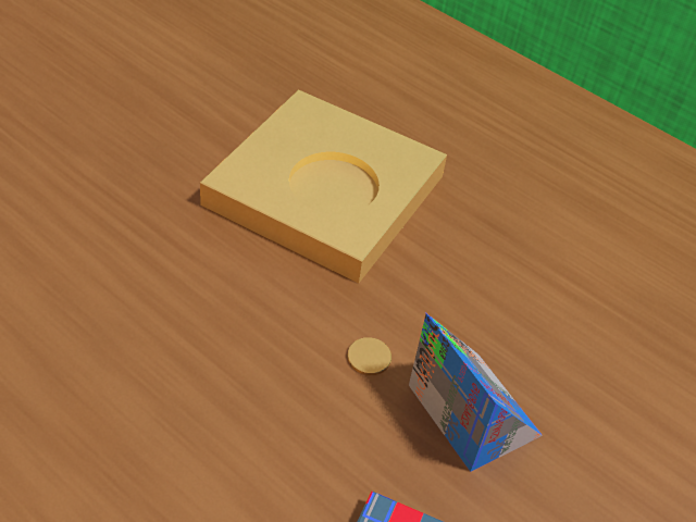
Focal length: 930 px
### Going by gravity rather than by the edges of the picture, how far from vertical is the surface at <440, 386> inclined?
approximately 0 degrees

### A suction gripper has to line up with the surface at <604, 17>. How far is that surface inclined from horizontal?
approximately 90 degrees

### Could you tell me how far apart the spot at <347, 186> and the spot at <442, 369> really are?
approximately 5 in

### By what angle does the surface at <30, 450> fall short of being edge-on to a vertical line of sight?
approximately 90 degrees

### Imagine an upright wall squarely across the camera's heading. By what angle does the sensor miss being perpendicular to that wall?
approximately 42 degrees

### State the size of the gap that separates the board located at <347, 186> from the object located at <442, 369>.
approximately 2 in

